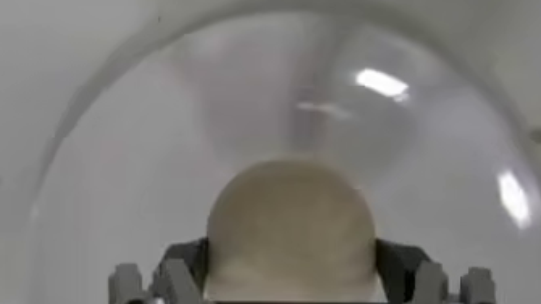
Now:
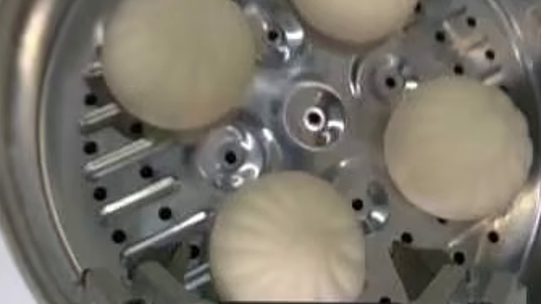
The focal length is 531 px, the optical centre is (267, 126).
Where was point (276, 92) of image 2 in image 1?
out of view
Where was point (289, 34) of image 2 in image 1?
out of view
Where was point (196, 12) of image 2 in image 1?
out of view
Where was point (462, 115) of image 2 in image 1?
out of view
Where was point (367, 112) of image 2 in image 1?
out of view
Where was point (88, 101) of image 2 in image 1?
out of view
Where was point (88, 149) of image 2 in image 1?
out of view
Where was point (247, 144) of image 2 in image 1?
out of view
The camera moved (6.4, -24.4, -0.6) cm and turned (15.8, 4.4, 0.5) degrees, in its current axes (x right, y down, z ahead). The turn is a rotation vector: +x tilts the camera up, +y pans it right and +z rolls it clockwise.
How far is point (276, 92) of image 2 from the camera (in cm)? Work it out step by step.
In image 1: out of view, so can't triangulate
Depth ~ 28.5 cm
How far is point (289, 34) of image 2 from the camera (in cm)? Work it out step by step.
In image 1: out of view, so can't triangulate
Depth ~ 29.4 cm
